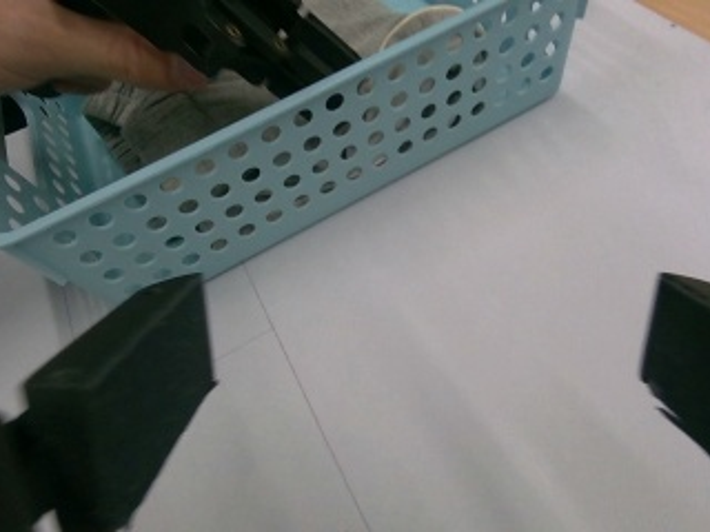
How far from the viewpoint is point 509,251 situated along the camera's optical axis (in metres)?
0.23

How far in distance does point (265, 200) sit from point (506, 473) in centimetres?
15.4

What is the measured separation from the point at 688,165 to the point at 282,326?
0.21 metres

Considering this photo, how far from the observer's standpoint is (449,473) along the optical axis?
0.18 metres

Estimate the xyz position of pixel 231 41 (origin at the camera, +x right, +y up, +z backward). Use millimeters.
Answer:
(-46, 85, -185)

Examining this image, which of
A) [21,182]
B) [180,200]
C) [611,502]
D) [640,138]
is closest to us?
[611,502]

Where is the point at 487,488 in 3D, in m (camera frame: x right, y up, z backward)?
(0.049, -0.082, -0.175)

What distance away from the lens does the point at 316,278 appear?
0.779 ft

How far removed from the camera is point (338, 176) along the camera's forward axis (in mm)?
233

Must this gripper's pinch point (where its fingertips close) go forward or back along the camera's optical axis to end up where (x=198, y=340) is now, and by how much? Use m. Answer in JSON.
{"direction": "back", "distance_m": 0.024}

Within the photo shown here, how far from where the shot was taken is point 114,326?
0.07m

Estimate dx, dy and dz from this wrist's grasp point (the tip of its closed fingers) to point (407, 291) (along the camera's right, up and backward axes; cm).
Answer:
(1.0, -0.3, -11.2)

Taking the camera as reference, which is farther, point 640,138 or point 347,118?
point 640,138

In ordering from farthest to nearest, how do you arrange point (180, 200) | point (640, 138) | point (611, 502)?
point (640, 138) → point (180, 200) → point (611, 502)

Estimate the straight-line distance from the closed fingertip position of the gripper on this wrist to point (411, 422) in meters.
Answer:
0.10

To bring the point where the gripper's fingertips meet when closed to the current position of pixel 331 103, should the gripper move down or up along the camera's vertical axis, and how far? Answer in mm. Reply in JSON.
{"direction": "up", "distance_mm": 77}

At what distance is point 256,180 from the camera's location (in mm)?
211

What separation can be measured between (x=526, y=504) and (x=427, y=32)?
0.18 metres

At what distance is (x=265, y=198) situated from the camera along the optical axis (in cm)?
22.6

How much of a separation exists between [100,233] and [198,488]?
4.28 inches

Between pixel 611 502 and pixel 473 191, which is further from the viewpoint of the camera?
pixel 473 191

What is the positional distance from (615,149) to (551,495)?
0.17m

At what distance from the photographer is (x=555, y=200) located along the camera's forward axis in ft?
0.77

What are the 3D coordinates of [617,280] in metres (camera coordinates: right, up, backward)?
(0.117, -0.006, -0.207)

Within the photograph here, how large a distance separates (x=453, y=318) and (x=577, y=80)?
0.17 metres

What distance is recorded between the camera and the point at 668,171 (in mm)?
231

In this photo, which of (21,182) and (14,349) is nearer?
(21,182)
